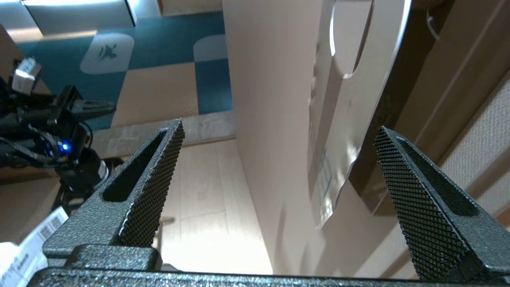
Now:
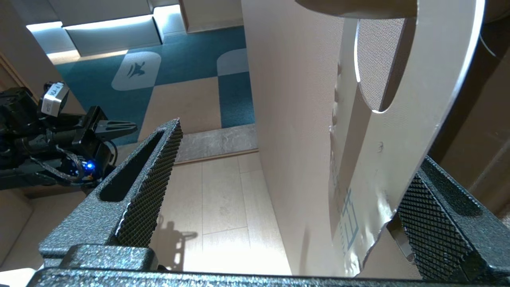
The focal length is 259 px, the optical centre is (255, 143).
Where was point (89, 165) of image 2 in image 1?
[65, 146]
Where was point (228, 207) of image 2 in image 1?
[206, 193]
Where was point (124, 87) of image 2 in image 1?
[94, 71]
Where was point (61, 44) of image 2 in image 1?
[21, 21]
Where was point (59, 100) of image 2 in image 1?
[33, 77]
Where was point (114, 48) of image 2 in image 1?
[81, 29]
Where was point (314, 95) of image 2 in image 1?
[293, 77]
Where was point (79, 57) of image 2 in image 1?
[41, 37]
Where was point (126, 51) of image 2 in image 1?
[95, 32]
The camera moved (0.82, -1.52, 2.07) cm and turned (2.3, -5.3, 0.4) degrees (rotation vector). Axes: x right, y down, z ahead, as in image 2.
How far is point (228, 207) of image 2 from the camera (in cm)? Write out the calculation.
Match in image 1: (206, 193)
Lens distortion: small
Corrected for the turn = (206, 193) rotated by (-2.3, 5.3, -0.4) degrees = (231, 203)
Shift in y = 203 − 207 = -4 px, too small to triangulate
Depth by eye ≈ 119.1 cm
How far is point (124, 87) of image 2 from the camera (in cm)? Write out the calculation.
Match in image 1: (94, 71)
Lens distortion: small
Corrected for the turn = (94, 71) rotated by (-2.3, 5.3, -0.4) degrees = (126, 86)
Shift in x = 126 − 124 = 2 px, too small to triangulate
Depth by eye ≈ 219.4 cm
